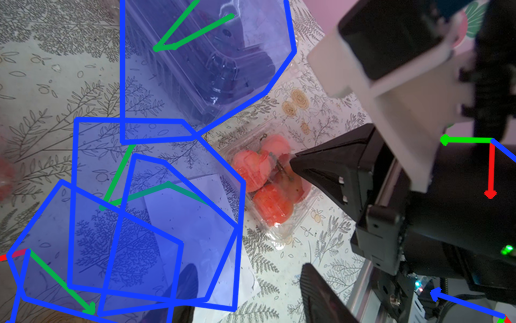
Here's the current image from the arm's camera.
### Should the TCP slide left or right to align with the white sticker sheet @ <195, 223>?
It's left for the white sticker sheet @ <195, 223>.

